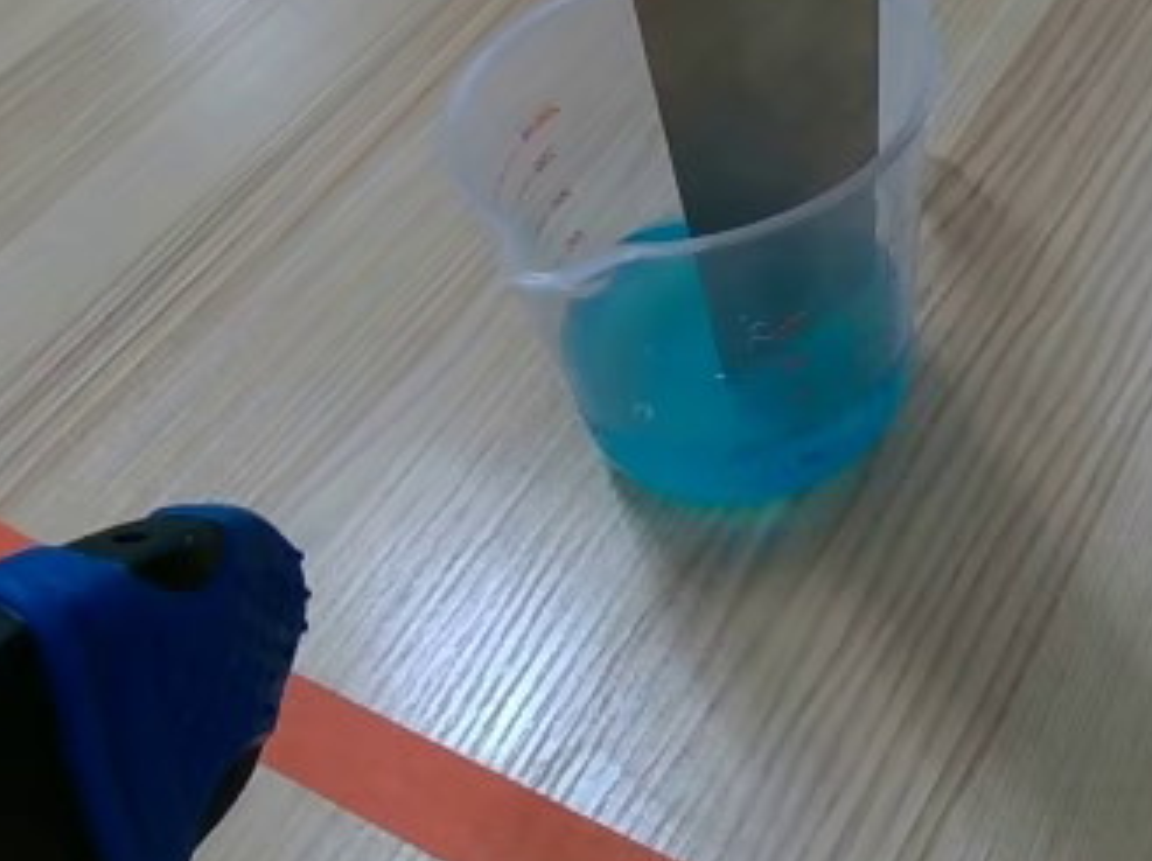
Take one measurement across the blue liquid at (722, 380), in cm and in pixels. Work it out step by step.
True size ≈ 7.1 cm
Opposite edges: (575, 393), (910, 364)
Size in pixels = √((910 - 575)² + (393 - 364)²) = 336 px
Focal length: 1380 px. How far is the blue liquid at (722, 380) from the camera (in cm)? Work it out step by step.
Depth = focal length × true size / size in pixels = 1380 × 7.1 / 336 = 29.2 cm
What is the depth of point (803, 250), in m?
0.239
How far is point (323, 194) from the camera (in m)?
0.396
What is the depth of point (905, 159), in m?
0.245
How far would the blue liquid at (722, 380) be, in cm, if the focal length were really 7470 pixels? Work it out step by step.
Depth = focal length × true size / size in pixels = 7470 × 7.1 / 336 = 157.8 cm
